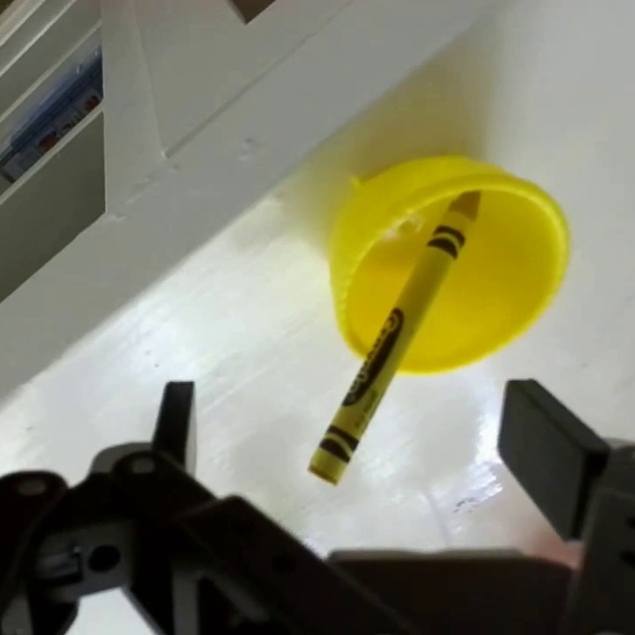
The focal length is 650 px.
Prompt: To grasp the yellow bowl, what opening width is needed?
[A] 21.7 cm
[B] 11.1 cm
[C] 5.7 cm
[D] 42.2 cm
Response: [C]

Prompt: Which sits closer to the camera, the yellow bowl or the white worktop, in this frame?
[A] the yellow bowl
[B] the white worktop
Response: [A]

Prompt: The white worktop seen at (228, 336) and the yellow bowl seen at (502, 282): distance?
[A] 8.0 cm
[B] 4.5 cm
Response: [A]

